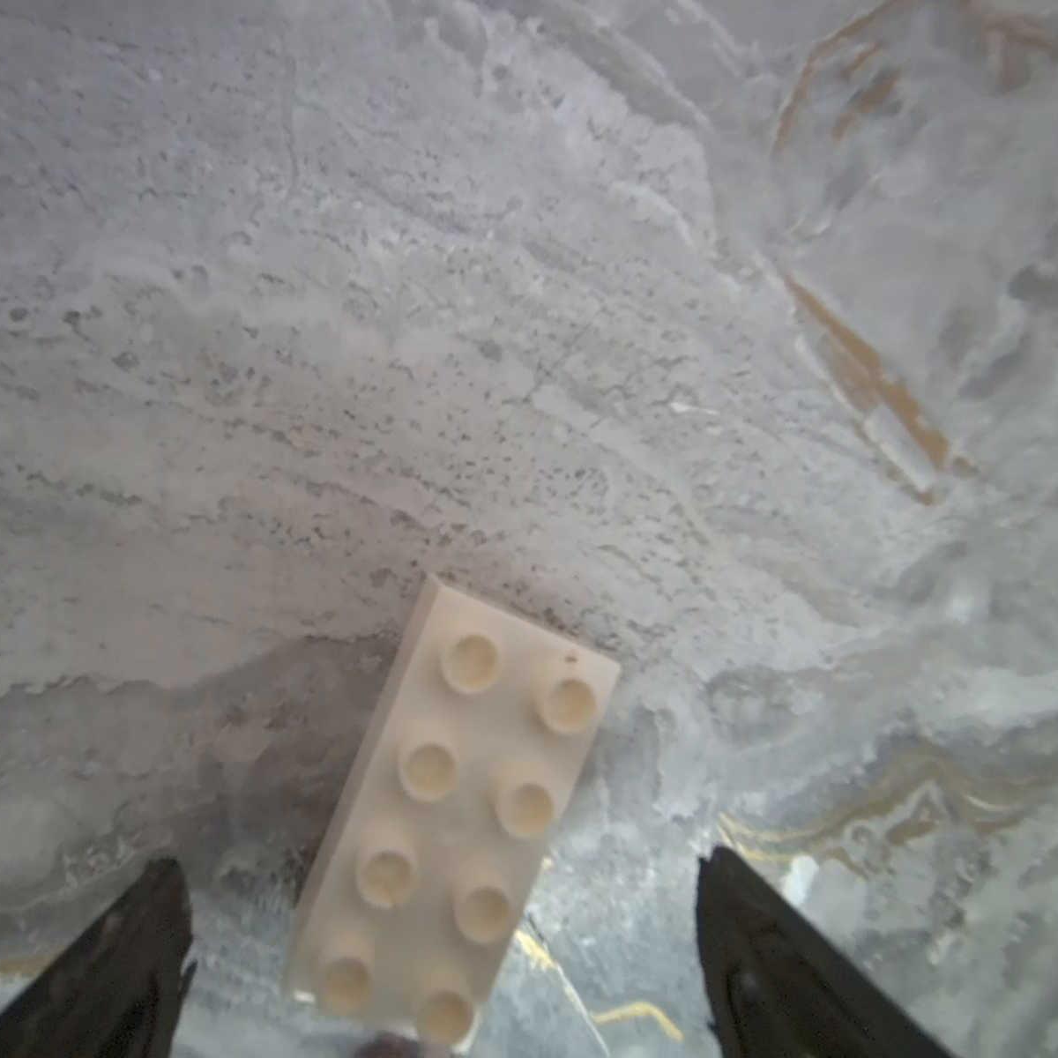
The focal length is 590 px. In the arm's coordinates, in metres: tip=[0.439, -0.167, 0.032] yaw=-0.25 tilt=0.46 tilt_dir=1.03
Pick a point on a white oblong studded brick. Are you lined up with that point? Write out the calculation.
White oblong studded brick: pixel (451, 816)
Spot straight below the gripper: (444, 876)
Gap right in the image ≈ 0.000 m
Gap up in the image ≈ 0.010 m
Image right, in the arm's axes = (cos(yaw), sin(yaw)) = (cos(-0.25), sin(-0.25)) = (0.969, -0.247)
Image up, in the arm's axes = (-sin(yaw), cos(yaw)) = (0.247, 0.969)
Move = gap right · image right + gap up · image up = 0.000 · (0.969, -0.247) + 0.010 · (0.247, 0.969) = (0.002, 0.010) m
Target = tip + move = (0.439, -0.167) + (0.002, 0.010) = (0.441, -0.157) m
Length of the move = √(0.002² + 0.010²) = 0.010 m
Lined up (within 0.02 m)? 0.010 < 0.02, so yes
